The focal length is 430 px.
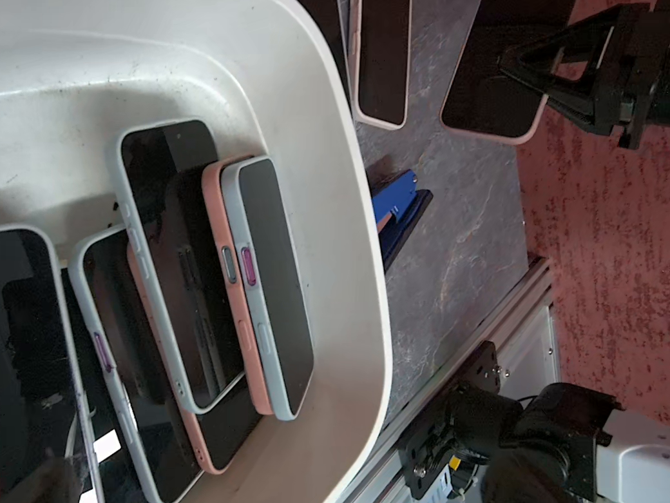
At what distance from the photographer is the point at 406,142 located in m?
0.438

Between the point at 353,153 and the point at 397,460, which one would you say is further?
the point at 397,460

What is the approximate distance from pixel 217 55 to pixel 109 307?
151mm

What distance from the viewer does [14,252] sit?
18.1cm

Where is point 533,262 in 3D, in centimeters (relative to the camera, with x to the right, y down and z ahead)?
(30.2, 1.5, 71.2)

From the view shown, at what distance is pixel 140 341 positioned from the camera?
226mm

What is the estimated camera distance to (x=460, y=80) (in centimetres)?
37.1

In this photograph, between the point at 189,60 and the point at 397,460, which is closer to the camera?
the point at 189,60

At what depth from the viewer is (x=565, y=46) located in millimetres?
334

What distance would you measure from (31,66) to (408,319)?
374 mm

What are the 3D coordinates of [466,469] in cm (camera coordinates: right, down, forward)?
(15.5, 24.5, 55.6)

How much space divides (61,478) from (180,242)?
157 millimetres

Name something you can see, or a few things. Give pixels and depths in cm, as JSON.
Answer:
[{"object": "shallow off-white plastic storage box", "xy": [339, 129], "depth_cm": 26.2}]

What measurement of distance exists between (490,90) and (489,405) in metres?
0.291

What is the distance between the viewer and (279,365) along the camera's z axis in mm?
263

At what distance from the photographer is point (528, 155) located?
2.212 feet

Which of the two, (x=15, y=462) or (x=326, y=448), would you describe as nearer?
(x=15, y=462)

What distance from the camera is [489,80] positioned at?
36.3 cm
